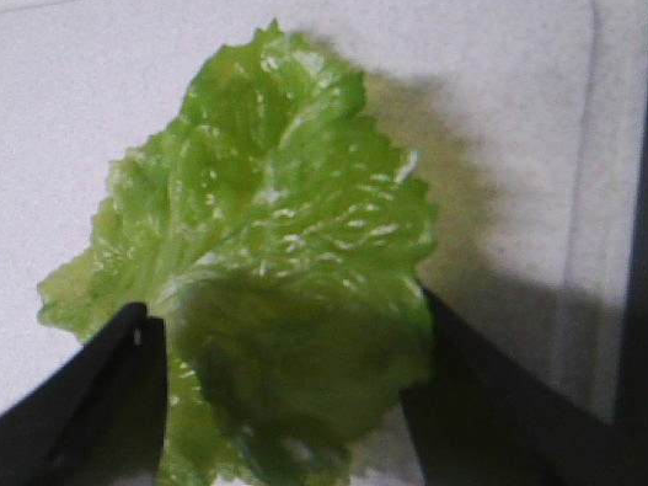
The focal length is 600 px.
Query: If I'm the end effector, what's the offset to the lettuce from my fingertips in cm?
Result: left by 0.3 centimeters, up by 1.6 centimeters and forward by 1.8 centimeters
